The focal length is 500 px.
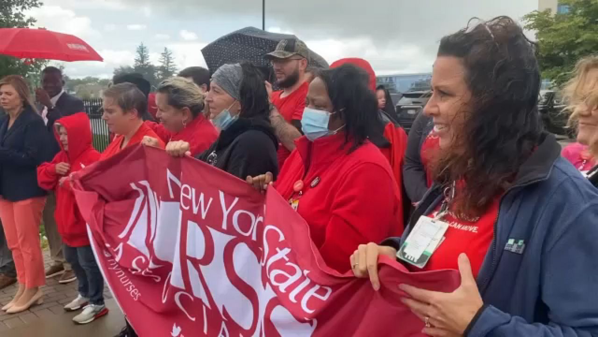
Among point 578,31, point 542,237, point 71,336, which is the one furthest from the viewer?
point 578,31

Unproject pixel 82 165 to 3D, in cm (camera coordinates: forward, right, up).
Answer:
(441, -192, 3)

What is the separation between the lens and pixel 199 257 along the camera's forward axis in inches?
102

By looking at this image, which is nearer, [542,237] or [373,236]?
[542,237]

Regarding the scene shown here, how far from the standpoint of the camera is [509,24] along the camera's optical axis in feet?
4.86

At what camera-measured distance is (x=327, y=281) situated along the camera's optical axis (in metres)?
1.82

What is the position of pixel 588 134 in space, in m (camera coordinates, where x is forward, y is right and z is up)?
(2.61, 1.53, 0.18)

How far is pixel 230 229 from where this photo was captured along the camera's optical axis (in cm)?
248

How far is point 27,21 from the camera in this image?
17.3 metres

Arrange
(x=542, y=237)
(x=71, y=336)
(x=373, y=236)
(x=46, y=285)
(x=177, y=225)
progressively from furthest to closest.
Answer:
(x=46, y=285) → (x=71, y=336) → (x=177, y=225) → (x=373, y=236) → (x=542, y=237)

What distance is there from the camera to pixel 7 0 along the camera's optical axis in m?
17.5

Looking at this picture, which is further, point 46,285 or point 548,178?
point 46,285

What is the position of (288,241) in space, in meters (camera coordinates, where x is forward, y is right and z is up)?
(2.11, -0.04, -0.31)

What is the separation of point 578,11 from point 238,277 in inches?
1170

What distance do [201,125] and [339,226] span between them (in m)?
2.02

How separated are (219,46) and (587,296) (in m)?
5.02

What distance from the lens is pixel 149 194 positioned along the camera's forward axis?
10.6 ft

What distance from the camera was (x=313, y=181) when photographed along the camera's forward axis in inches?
98.9

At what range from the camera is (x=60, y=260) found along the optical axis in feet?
18.4

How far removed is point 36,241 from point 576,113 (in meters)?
4.55

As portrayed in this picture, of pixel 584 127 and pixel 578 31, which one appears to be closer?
pixel 584 127

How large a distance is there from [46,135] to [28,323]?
1.73 meters

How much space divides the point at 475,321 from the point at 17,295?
474cm
